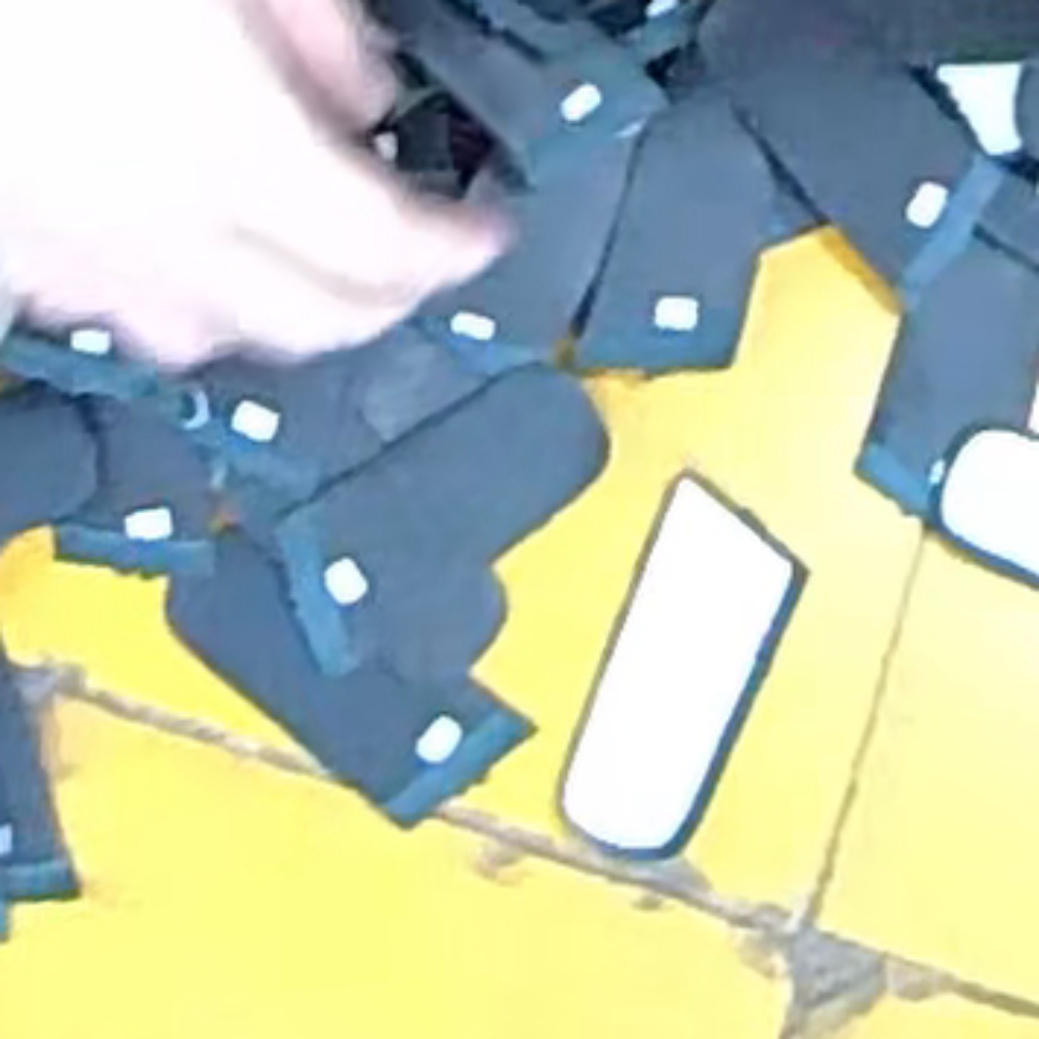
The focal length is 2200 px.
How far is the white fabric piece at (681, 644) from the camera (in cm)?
44.8
